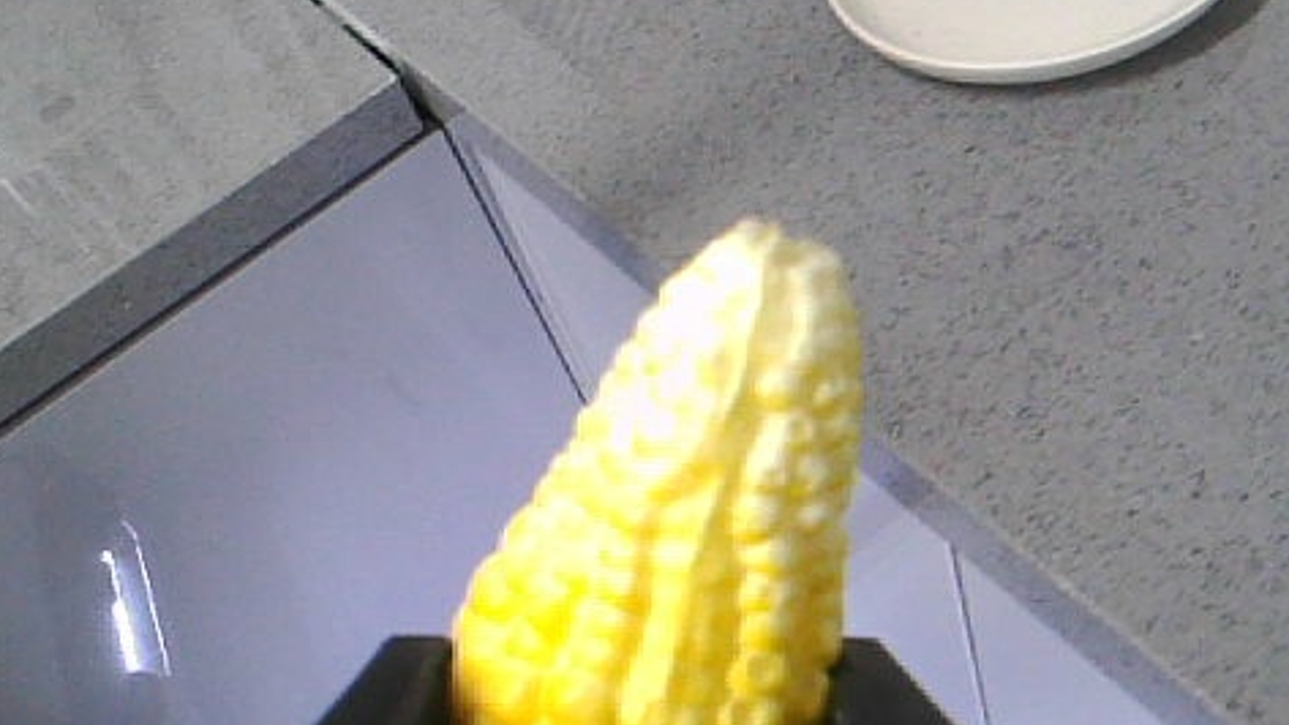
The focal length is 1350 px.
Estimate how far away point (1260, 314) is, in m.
0.486
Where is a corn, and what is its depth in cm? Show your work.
Position in the image: (652, 611)
Endpoints: (455, 650), (825, 673)
Size in pixels = √((825 - 455)² + (673 - 650)²) = 371 px
True size ≈ 2.9 cm
Distance from the camera = focal length · true size / size in pixels = 1350 · 2.9 / 371 = 10.6 cm
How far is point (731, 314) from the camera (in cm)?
10.5
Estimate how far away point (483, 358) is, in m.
0.823
